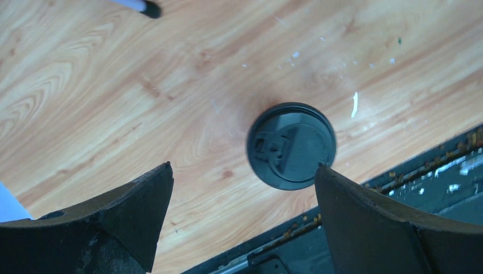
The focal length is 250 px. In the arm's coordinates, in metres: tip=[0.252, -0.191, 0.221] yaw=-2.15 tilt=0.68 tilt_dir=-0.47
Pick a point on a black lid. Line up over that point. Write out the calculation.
Black lid: at (290, 142)
Where the gripper would land: (252, 137)
Offset right in the image ≈ 0.037 m
Offset up in the image ≈ -0.003 m
Image right, in the arm's axes = (cos(yaw), sin(yaw)) = (cos(-2.15), sin(-2.15)) = (-0.547, -0.837)
Image up, in the arm's axes = (-sin(yaw), cos(yaw)) = (0.837, -0.547)
Move = offset right × image right + offset up × image up = 0.037 × (-0.547, -0.837) + (-0.003) × (0.837, -0.547) = (-0.023, -0.029) m
Goal = tip + move = (0.252, -0.191) + (-0.023, -0.029) = (0.229, -0.220) m
Length of the move = √((-0.023)² + (-0.029)²) = 0.037 m
Lined up to begin with (within 0.02 m)? 0.037 ≥ 0.02, so no
